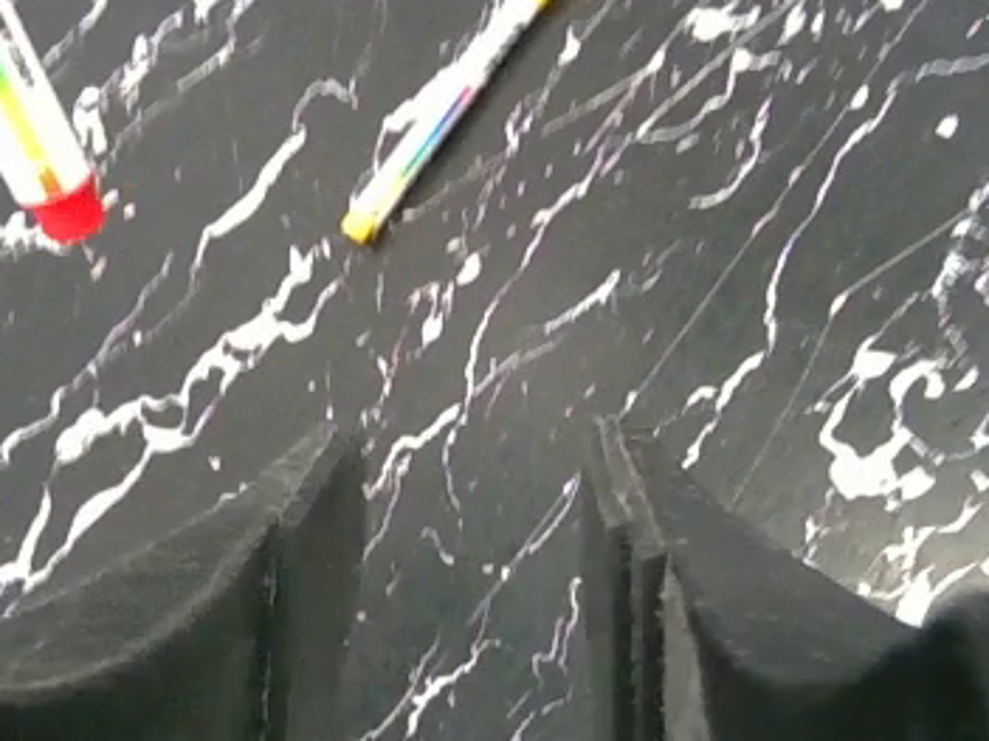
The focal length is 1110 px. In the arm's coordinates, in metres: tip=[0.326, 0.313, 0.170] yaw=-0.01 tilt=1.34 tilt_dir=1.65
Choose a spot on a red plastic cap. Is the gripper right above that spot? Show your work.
Red plastic cap: at (69, 218)
Spot straight below the gripper: (715, 621)
Offset right in the image ≈ -0.044 m
Offset up in the image ≈ 0.026 m
Image right, in the arm's axes = (cos(yaw), sin(yaw)) = (cos(-0.01), sin(-0.01)) = (1.000, -0.010)
Image up, in the arm's axes = (-sin(yaw), cos(yaw)) = (0.010, 1.000)
Move = offset right × image right + offset up × image up = -0.044 × (1.000, -0.010) + 0.026 × (0.010, 1.000) = (-0.044, 0.026) m
New position = tip + move = (0.326, 0.313) + (-0.044, 0.026) = (0.282, 0.339) m
Length of the move = √((-0.044)² + 0.026²) = 0.051 m
Lined up (within 0.02 m)? 0.051 ≥ 0.02, so no
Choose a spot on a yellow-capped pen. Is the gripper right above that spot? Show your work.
Yellow-capped pen: at (452, 91)
Spot straight below the gripper: (715, 621)
Offset right in the image ≈ -0.070 m
Offset up in the image ≈ 0.173 m
Image right, in the arm's axes = (cos(yaw), sin(yaw)) = (cos(-0.01), sin(-0.01)) = (1.000, -0.010)
Image up, in the arm's axes = (-sin(yaw), cos(yaw)) = (0.010, 1.000)
Move = offset right × image right + offset up × image up = -0.070 × (1.000, -0.010) + 0.173 × (0.010, 1.000) = (-0.068, 0.174) m
New position = tip + move = (0.326, 0.313) + (-0.068, 0.174) = (0.258, 0.487) m
Length of the move = √((-0.068)² + 0.174²) = 0.187 m
Lined up (within 0.02 m)? 0.187 ≥ 0.02, so no
